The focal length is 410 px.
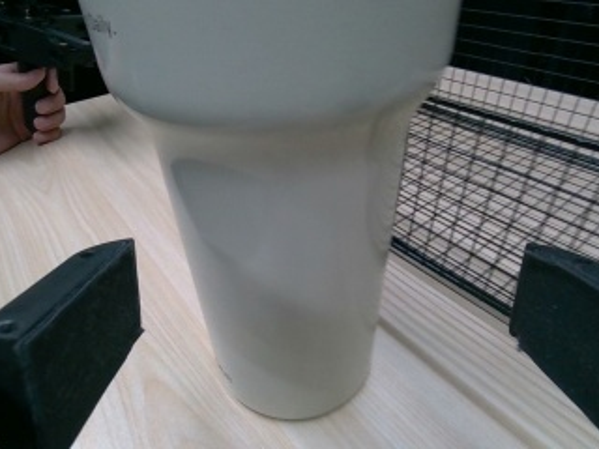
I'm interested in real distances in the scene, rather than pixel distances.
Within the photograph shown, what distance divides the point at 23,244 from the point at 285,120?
0.280 m

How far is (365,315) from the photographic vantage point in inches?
6.12

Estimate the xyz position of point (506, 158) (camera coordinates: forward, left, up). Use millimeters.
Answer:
(360, -180, 58)

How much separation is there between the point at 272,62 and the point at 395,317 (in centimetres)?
17.8

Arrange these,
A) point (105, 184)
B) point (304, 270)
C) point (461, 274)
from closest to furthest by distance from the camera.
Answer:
1. point (304, 270)
2. point (461, 274)
3. point (105, 184)

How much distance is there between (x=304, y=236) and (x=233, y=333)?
56 mm

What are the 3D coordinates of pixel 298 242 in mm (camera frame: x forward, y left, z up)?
(116, 0, -5)

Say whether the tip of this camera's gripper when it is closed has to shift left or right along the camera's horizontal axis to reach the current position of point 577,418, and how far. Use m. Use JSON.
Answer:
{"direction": "right", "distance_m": 0.115}

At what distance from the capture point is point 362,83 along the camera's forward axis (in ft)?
0.276

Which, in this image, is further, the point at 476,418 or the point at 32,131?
the point at 32,131

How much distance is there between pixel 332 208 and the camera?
0.112 meters

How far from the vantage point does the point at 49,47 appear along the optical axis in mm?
334

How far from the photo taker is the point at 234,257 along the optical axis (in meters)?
0.122

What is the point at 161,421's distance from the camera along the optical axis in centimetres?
18.0

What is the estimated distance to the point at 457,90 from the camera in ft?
1.654

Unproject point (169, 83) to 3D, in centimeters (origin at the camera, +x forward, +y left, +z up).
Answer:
(8.4, 2.7, 3.0)

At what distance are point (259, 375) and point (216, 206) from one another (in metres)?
0.081

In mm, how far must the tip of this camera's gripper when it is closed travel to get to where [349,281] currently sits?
28

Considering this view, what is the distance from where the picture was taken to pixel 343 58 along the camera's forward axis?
0.080 m

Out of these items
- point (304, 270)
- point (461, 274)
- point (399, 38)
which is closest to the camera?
point (399, 38)

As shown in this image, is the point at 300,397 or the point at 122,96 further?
the point at 300,397

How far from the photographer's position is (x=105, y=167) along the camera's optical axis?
0.370 meters

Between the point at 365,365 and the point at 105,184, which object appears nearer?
the point at 365,365

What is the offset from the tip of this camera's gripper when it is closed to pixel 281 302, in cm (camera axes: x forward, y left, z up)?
(1.8, 1.0, -1.8)

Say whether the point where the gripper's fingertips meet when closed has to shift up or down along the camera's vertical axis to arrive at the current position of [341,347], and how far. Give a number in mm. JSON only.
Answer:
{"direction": "down", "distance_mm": 40}

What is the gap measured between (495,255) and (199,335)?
0.612 ft

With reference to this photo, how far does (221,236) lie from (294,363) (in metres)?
0.063
